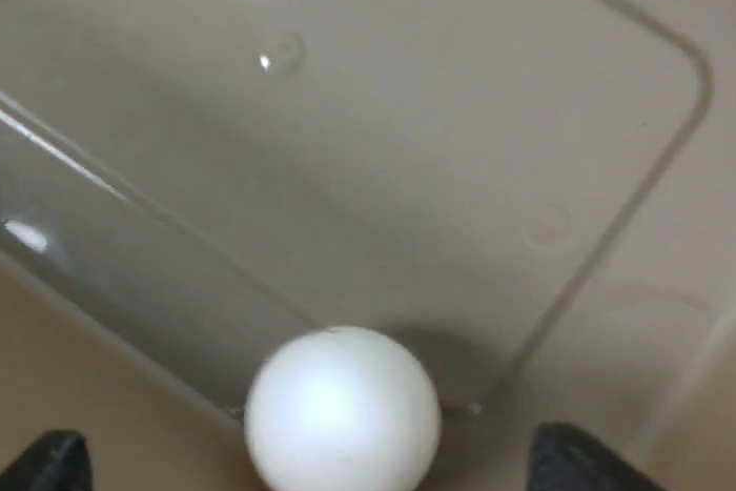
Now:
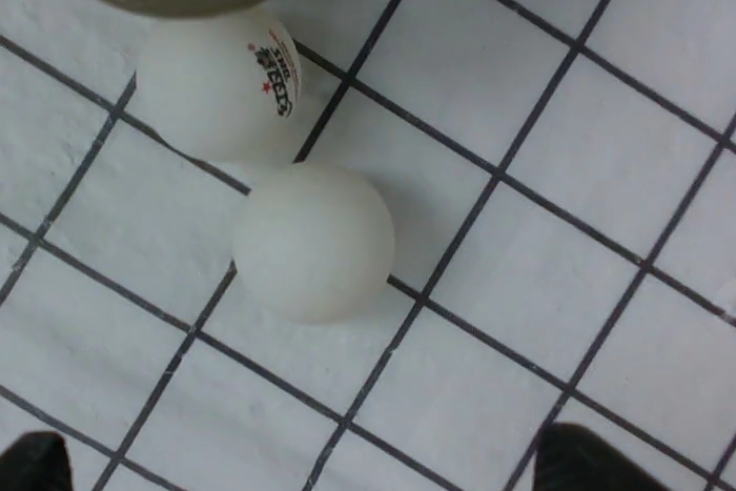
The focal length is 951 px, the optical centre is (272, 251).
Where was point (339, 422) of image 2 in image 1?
out of view
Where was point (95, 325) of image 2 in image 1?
out of view
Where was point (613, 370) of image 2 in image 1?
out of view
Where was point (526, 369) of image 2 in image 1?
out of view
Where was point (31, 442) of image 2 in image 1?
on the gripper
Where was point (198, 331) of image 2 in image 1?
out of view
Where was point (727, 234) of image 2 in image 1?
out of view
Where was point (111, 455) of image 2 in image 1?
out of view
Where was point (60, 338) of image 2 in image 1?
out of view
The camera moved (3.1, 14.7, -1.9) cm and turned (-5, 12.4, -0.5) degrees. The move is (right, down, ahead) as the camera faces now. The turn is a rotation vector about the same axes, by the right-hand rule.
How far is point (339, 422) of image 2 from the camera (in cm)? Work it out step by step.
Match in image 1: out of view, so can't triangulate
Estimated depth ≈ 26.2 cm
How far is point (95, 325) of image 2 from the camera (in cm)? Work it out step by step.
Match in image 1: out of view, so can't triangulate
Estimated depth ≈ 25.7 cm
